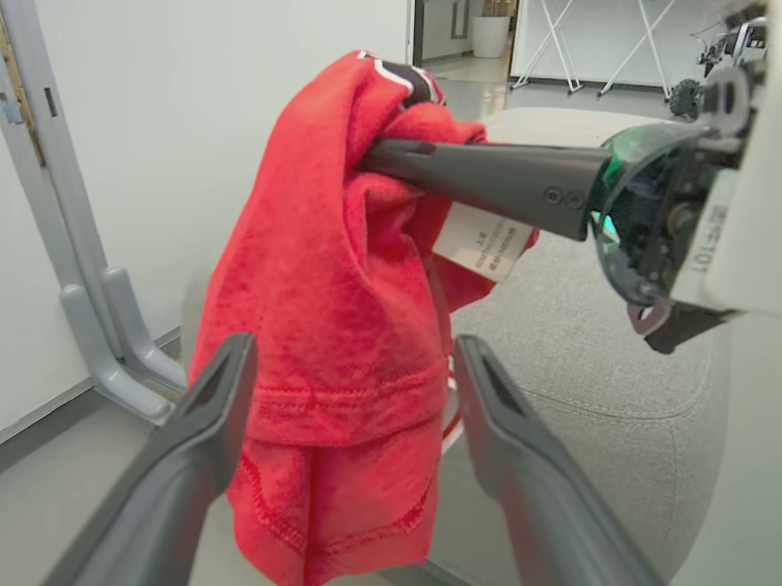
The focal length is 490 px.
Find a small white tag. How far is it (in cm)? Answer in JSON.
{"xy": [481, 241], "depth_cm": 15.6}
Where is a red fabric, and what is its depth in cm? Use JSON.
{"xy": [334, 284], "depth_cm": 14.4}
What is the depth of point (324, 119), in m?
0.152
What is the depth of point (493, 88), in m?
3.696
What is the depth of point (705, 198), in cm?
11.1
